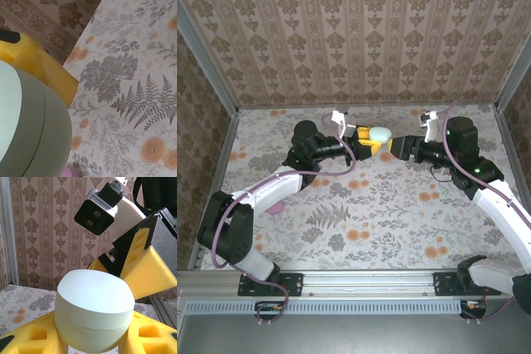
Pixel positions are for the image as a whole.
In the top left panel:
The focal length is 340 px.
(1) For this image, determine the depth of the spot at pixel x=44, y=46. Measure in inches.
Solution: About 33.3in from the camera.
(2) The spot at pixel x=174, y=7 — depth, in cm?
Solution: Depth: 62.1cm.
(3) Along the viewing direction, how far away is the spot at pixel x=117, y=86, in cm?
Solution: That's 62.2cm.
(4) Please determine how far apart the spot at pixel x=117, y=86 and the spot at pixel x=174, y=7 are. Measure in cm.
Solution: About 18.0cm, straight-line.
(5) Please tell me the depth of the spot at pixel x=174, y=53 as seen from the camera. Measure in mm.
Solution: Estimated at 560mm.
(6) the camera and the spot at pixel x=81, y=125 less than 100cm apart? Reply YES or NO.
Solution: YES
